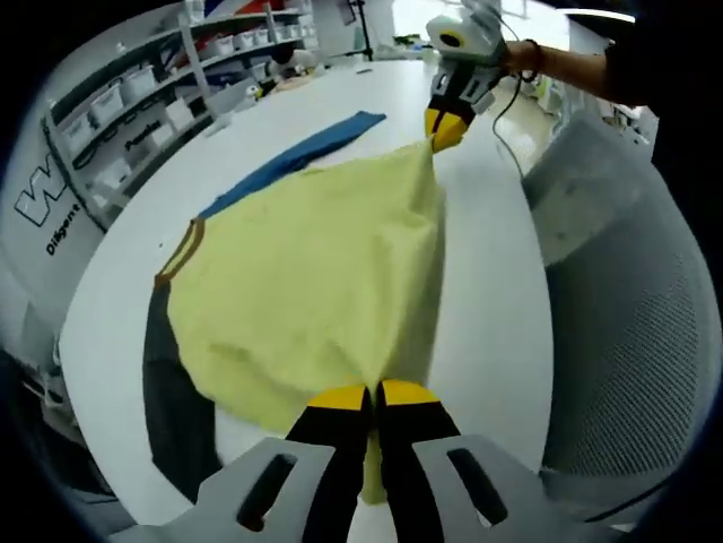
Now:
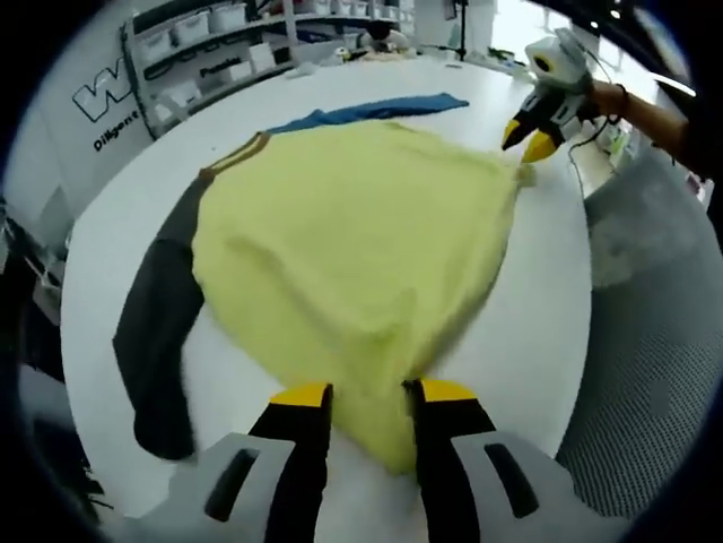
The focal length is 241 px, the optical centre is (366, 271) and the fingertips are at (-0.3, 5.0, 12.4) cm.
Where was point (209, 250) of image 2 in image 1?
[194, 356]
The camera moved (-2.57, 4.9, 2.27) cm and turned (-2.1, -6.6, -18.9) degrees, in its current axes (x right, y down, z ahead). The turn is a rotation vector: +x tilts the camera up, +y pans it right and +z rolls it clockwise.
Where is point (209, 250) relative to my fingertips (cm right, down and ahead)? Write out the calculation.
Same point in image 1: (194, 356)
Lens distortion: too large to triangulate
Depth ≈ 18.4 cm
Right of the camera ≈ -14.2 cm
Down from the camera ≈ -1.9 cm
From the fingertips = (right, down, depth) − fingertips = (-14.2, -1.9, 18.4) − (-0.3, 5.0, 12.4) = (-13.9, -6.9, 6.0) cm
Would closing now pinch that exact spot? no
